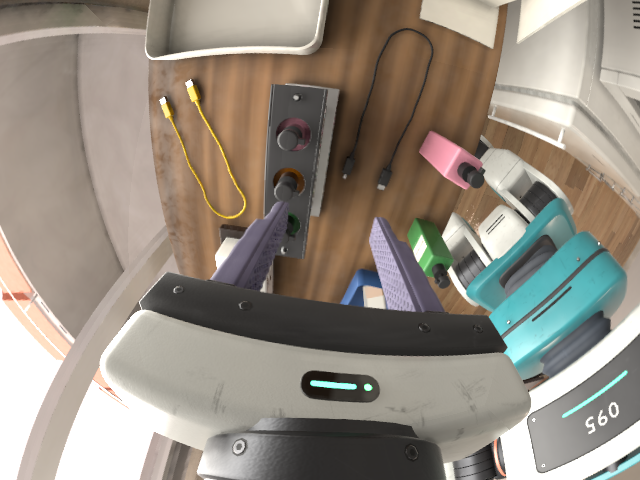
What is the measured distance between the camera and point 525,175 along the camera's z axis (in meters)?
0.48

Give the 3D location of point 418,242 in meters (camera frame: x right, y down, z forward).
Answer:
(0.169, 0.004, 0.395)

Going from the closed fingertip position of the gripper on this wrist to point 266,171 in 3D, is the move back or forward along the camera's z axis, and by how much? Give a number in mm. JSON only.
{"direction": "forward", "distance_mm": 54}

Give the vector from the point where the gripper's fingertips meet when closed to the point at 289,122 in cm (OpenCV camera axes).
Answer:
(-4.1, -10.8, 2.7)

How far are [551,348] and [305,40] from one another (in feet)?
1.96

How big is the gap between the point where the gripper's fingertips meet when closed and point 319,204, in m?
0.21

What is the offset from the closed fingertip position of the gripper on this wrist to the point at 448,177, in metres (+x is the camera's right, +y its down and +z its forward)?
(0.150, -0.062, 0.059)

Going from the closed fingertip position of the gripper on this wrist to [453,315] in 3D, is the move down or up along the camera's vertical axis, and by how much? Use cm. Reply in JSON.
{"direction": "down", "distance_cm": 4.4}

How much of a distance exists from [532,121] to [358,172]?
0.57 meters

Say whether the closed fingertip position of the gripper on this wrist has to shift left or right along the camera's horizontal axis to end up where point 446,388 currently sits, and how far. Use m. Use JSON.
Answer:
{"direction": "right", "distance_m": 0.025}

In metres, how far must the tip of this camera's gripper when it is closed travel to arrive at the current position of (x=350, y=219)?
0.24

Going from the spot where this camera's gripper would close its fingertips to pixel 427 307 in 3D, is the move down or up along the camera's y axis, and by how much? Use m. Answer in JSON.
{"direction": "down", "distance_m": 0.045}

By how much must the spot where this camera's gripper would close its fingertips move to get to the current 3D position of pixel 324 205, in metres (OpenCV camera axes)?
(-0.001, -0.046, 0.226)

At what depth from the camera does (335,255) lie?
49.8 centimetres

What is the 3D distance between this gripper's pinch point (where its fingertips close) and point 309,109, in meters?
0.12

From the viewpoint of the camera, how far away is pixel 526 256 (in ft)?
1.27

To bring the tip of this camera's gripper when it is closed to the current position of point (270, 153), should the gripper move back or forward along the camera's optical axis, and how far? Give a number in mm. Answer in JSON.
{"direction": "forward", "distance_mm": 42}

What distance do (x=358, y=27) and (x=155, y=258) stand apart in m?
0.90

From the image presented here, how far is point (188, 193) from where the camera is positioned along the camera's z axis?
17.15 inches

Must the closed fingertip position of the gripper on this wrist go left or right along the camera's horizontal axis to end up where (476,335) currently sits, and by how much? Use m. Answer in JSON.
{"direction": "right", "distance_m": 0.047}
